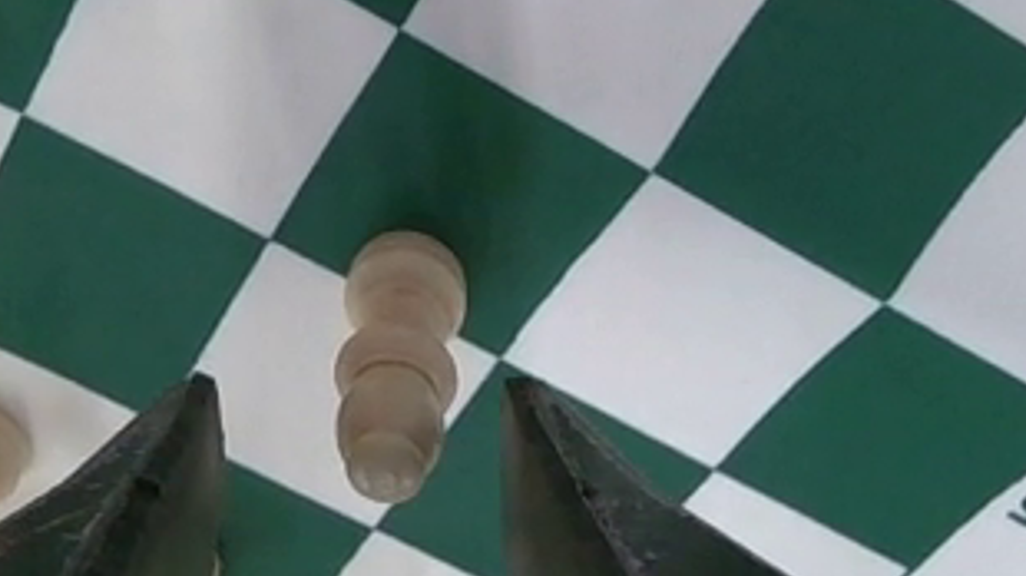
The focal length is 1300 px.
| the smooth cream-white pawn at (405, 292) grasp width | 0.5 inches |
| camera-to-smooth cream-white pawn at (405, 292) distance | 6.6 inches |
